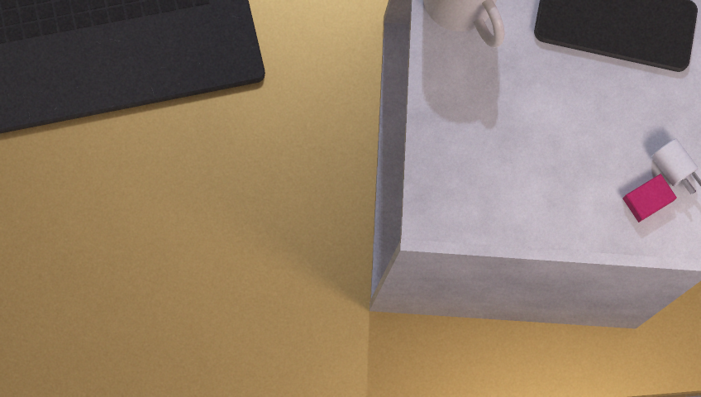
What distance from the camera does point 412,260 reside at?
167.6 centimetres

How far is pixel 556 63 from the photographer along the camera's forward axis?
1698 millimetres

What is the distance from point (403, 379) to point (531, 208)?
332mm

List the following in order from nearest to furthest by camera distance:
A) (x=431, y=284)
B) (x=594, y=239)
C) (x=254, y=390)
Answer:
(x=594, y=239) < (x=431, y=284) < (x=254, y=390)

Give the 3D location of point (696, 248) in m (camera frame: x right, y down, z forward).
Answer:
(0.323, 0.047, 1.664)

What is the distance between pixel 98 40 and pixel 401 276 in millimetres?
466

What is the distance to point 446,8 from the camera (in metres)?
1.653

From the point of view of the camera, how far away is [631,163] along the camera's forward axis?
168.0 centimetres

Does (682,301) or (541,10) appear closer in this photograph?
(541,10)

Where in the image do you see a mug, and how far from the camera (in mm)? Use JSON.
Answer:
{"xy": [468, 17], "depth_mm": 1661}

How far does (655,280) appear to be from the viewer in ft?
5.608

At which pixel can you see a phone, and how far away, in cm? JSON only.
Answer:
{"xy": [622, 29], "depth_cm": 170.4}

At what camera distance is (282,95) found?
77.96 inches

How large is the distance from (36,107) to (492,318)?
1.791ft

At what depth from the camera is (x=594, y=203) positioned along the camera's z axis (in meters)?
1.667

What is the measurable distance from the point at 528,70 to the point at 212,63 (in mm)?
425

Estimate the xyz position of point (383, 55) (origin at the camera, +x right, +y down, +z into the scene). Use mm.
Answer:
(37, -160, 1991)

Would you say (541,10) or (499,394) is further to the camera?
(499,394)

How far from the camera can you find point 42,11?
1.967 m
